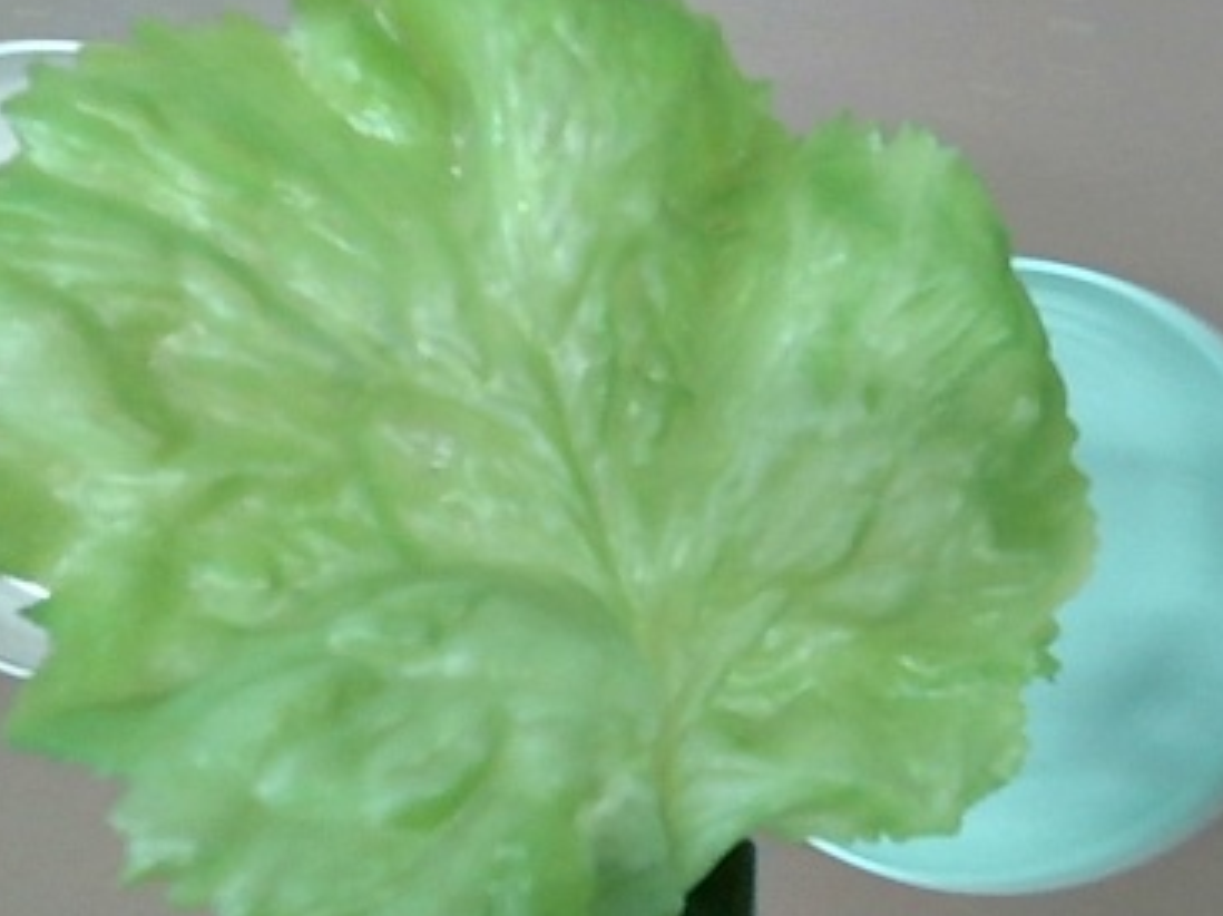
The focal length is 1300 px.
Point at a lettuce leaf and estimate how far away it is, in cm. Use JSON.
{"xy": [492, 459], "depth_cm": 14.2}
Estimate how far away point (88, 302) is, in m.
0.139
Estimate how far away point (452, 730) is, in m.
0.144
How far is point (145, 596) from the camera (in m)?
0.144
